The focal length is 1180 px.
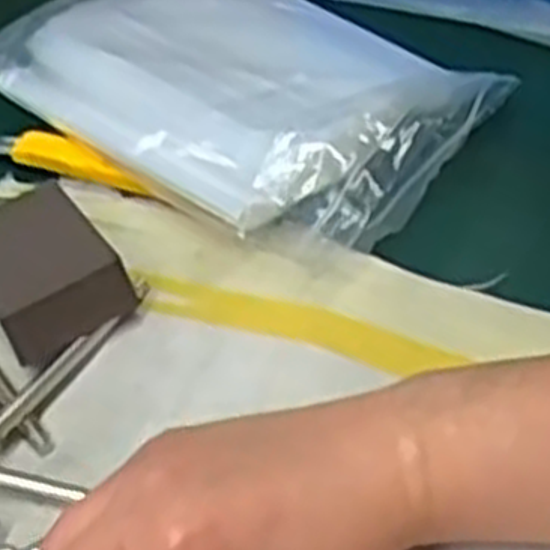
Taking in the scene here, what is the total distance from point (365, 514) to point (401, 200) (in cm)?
17.5

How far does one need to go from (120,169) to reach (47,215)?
0.04 meters

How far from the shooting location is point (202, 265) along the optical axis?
49.0 centimetres

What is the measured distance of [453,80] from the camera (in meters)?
0.51

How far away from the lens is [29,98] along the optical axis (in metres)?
0.55

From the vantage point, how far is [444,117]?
0.51 m

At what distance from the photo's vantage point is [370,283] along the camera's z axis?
0.46 metres

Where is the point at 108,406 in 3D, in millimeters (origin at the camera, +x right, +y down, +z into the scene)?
(-63, 50, 452)

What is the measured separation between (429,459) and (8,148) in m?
0.29

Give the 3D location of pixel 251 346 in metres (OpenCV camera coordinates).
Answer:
(-0.009, 0.027, 0.452)

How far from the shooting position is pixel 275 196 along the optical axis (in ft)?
1.53

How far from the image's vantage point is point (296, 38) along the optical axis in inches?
21.19

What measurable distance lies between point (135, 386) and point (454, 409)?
0.498 ft

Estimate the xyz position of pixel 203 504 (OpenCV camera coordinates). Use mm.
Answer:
(-20, 63, 323)

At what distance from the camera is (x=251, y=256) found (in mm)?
478

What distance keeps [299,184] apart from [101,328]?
9.6cm

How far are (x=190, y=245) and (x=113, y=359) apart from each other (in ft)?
0.20

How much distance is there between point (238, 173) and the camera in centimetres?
47.5
